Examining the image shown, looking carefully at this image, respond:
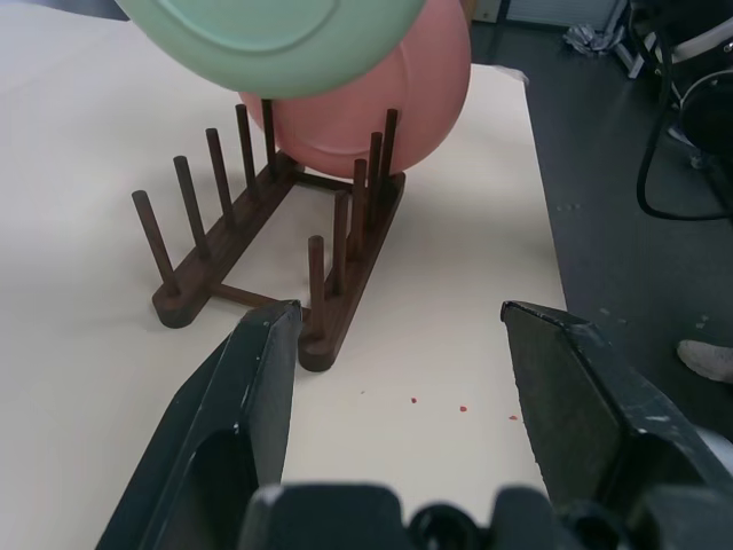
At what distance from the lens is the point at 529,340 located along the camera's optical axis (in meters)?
0.09

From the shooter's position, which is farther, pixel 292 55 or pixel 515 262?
pixel 515 262

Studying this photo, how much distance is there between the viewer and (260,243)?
12.92 inches

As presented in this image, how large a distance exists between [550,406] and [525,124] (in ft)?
1.53

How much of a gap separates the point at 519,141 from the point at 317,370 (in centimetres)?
33.4

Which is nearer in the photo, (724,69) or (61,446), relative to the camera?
(61,446)

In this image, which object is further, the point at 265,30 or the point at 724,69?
the point at 724,69

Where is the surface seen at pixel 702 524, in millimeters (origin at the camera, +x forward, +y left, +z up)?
(55, -41, -31)

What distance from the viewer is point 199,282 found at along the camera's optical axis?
0.28 metres

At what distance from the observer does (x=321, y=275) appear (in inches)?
8.88

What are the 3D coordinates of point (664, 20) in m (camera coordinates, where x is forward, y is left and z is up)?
(0.281, -0.189, 0.162)

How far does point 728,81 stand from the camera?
0.891 ft

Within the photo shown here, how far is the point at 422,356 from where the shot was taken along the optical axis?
0.878ft

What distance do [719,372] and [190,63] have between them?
1421 millimetres

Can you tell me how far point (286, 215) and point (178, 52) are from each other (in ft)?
0.52

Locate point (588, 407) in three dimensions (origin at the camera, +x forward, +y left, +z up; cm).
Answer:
(6.8, -3.4, -2.0)

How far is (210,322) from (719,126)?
0.34m

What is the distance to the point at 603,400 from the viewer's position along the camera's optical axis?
6.5cm

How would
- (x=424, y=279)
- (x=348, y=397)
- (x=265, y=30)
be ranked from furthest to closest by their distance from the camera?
(x=424, y=279), (x=348, y=397), (x=265, y=30)

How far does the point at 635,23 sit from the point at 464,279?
0.21 meters

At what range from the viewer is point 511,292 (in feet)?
1.02

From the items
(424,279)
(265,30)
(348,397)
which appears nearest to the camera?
(265,30)

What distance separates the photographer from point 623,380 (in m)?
0.07
